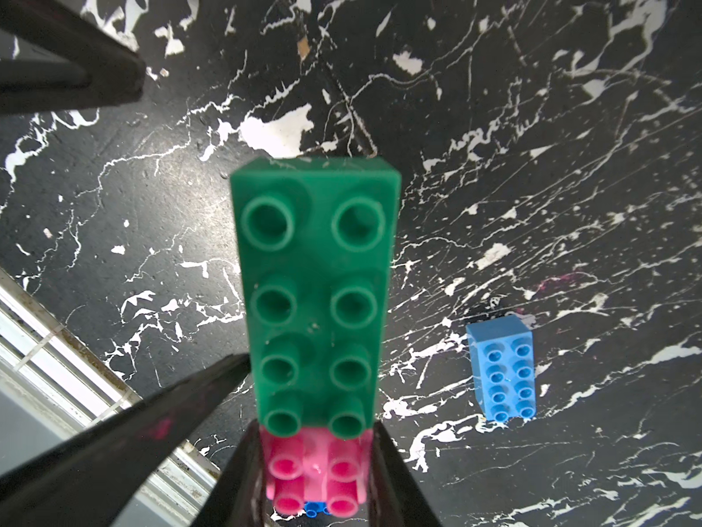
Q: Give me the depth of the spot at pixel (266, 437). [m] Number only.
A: 0.08
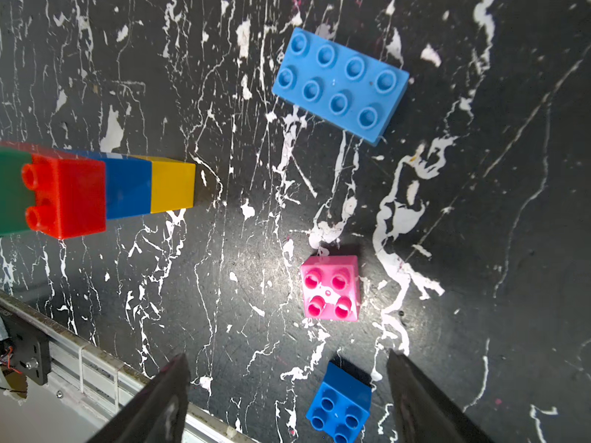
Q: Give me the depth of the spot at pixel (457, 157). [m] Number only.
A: 0.13
